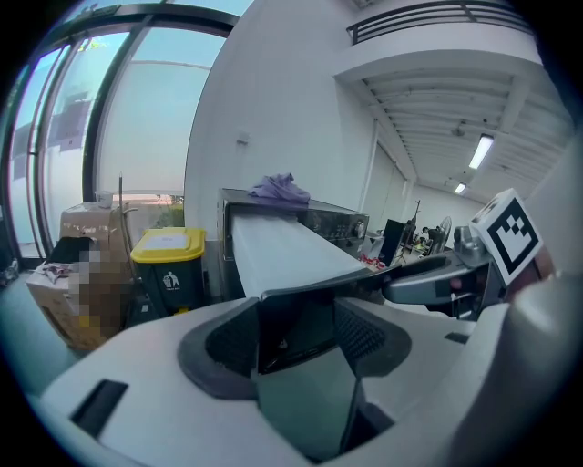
Prompt: How far away from the viewer does the point at (301, 153) sit?
a. 599 cm
b. 119 cm
c. 204 cm
d. 350 cm
Response: b. 119 cm

Prompt: What is the distance between the camera and the point at (305, 164)?
a. 63 cm
b. 126 cm
Response: b. 126 cm

Prompt: How far is the point at (373, 199) from where the picture was taken?
a. 980 cm
b. 508 cm
c. 1893 cm
d. 263 cm
Response: d. 263 cm

